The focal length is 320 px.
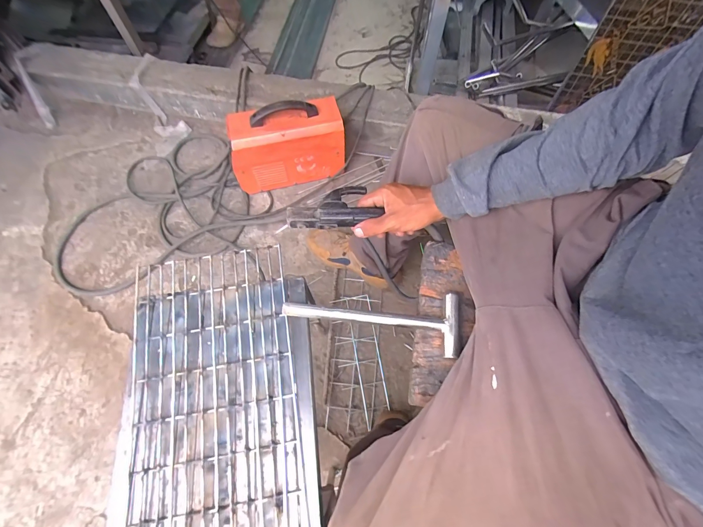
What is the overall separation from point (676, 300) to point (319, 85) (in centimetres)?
109.3

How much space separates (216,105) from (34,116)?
0.653 metres

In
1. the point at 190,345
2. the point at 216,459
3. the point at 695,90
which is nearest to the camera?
the point at 695,90

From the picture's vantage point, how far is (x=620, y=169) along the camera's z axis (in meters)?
0.340

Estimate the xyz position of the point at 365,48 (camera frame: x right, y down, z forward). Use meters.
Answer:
(0.077, -1.171, 1.763)

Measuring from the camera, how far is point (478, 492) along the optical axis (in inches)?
11.64

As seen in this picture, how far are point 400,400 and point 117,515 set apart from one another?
0.573m

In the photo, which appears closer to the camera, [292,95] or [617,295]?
[617,295]

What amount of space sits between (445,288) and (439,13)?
104.9 cm

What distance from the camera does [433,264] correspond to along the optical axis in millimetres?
504

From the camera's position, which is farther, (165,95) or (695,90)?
(165,95)

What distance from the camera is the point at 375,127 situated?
3.412 feet

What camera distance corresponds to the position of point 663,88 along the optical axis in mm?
288

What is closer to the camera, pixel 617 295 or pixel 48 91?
pixel 617 295

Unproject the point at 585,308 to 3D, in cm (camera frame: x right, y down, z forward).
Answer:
(23.0, 4.4, 31.8)

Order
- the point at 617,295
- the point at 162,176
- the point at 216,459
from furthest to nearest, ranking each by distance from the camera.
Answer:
the point at 162,176 → the point at 216,459 → the point at 617,295

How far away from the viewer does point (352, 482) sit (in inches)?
14.66

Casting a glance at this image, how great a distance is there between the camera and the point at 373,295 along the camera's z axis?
90.1 cm

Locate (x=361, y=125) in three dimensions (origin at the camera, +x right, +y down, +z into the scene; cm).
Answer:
(3.3, -43.8, 103.2)

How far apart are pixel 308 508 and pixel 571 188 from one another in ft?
1.616

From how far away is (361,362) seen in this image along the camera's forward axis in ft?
2.732

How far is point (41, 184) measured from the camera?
41.20 inches

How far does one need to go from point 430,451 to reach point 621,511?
161 millimetres
